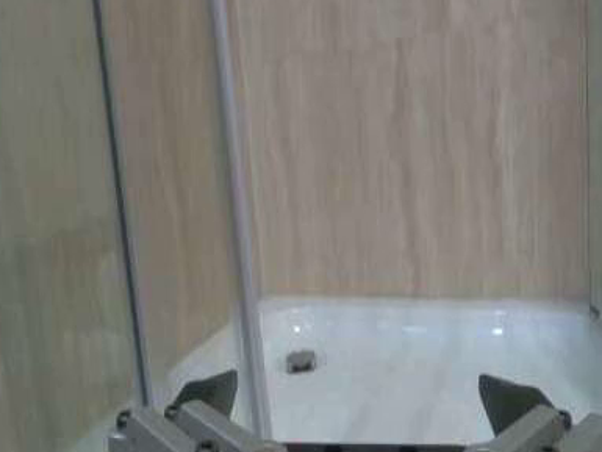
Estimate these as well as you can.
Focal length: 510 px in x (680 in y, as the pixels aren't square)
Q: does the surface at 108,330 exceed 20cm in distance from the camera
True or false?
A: true
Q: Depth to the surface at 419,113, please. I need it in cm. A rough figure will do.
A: 111
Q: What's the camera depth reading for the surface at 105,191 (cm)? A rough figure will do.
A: 46
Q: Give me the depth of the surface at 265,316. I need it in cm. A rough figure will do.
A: 122
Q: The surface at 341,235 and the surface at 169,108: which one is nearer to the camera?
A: surface at 169,108
